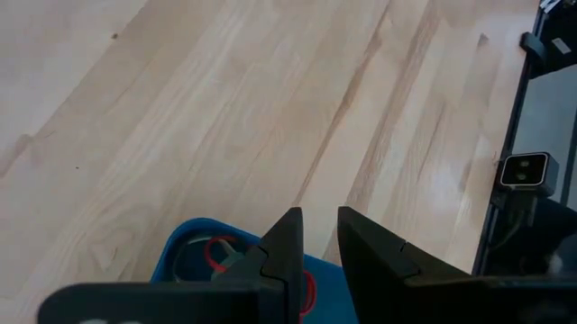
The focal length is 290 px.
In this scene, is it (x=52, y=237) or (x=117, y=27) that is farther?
(x=117, y=27)

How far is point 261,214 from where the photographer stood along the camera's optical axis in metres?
0.24

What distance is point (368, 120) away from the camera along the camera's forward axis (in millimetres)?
299

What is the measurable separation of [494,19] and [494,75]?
3.39 inches

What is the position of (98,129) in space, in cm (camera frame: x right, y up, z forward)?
(-13.7, 2.6, 20.6)

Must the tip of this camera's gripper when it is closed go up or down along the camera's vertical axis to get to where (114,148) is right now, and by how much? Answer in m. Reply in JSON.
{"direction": "up", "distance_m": 0.031}

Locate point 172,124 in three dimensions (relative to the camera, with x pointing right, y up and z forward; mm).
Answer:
(-92, 31, 226)

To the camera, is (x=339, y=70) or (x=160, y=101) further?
(x=339, y=70)

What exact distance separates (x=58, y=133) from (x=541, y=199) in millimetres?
465

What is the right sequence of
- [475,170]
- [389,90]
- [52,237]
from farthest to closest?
[475,170], [389,90], [52,237]

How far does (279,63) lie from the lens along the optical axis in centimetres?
26.9

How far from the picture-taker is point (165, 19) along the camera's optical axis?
0.23m

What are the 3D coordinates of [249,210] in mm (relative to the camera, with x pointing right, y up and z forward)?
(-34, -37, 240)

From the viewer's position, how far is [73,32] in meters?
0.21

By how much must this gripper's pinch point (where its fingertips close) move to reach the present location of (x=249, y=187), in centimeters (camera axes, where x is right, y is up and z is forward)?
(-4.5, 0.0, 13.3)

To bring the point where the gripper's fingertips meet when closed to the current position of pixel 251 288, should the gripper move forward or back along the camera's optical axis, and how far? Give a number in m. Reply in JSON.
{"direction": "back", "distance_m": 0.075}

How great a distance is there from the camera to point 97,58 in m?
0.21

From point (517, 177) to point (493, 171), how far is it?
0.03 meters

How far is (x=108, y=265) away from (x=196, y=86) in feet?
0.48

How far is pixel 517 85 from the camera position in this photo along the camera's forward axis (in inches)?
16.02

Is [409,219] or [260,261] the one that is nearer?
[260,261]

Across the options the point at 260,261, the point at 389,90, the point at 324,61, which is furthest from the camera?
the point at 389,90

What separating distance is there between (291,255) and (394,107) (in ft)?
0.93

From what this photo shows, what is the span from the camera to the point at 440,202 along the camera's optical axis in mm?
323

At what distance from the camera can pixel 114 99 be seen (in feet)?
0.70

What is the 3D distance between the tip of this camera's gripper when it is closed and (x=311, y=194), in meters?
0.15

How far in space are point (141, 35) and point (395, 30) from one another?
26.4 centimetres
